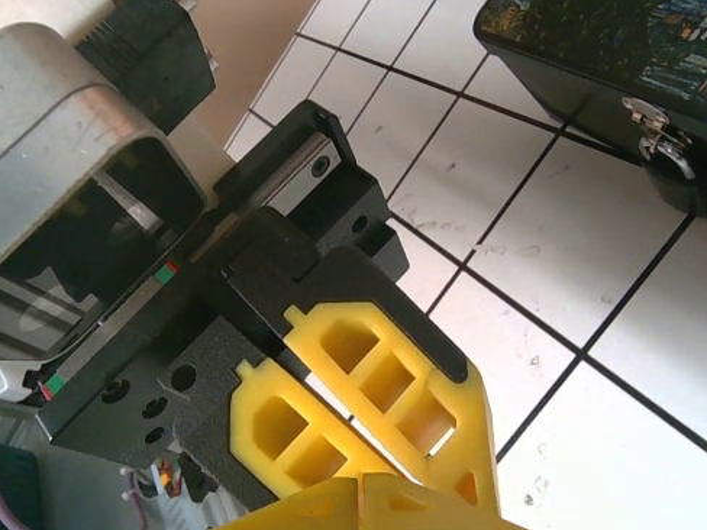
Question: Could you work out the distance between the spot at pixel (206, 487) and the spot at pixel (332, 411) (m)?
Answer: 0.384 metres

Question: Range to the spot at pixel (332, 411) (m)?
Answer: 0.119 metres

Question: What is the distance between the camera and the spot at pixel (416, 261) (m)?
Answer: 0.395 metres

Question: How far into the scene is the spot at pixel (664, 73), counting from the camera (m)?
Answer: 0.222 metres

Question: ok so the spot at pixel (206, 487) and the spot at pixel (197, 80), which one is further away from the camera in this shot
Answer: the spot at pixel (206, 487)

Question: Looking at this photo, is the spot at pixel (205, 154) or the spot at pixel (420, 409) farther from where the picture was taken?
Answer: the spot at pixel (205, 154)

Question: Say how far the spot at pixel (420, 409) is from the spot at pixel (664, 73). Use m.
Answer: 0.181 metres

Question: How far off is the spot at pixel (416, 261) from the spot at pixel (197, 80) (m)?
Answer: 0.306 metres

